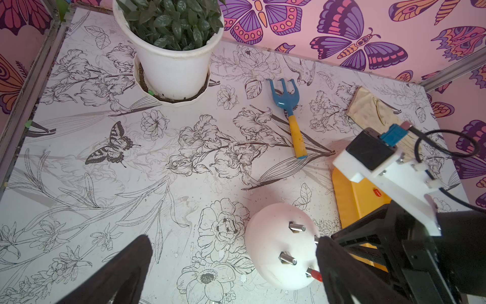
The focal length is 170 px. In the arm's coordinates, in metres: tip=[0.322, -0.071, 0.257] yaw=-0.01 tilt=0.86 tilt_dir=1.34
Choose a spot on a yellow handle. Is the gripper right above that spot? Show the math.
Yellow handle: at (299, 146)
Spot straight below the gripper: (202, 227)
Error right in the picture ≈ 0.212 m
Error up in the picture ≈ 0.162 m
Picture right, in the arm's axes = (cos(yaw), sin(yaw)) = (cos(-0.01), sin(-0.01)) = (1.000, -0.010)
Picture up, in the arm's axes = (-sin(yaw), cos(yaw)) = (0.010, 1.000)
Move = error right * picture right + error up * picture up = 0.212 * (1.000, -0.010) + 0.162 * (0.010, 1.000) = (0.214, 0.160) m
Target = tip + move = (0.322, -0.071) + (0.214, 0.160) = (0.536, 0.089) m
Distance to move = sqrt(0.214^2 + 0.160^2) = 0.267 m
Lined up (within 0.02 m)? 0.267 >= 0.02, so no
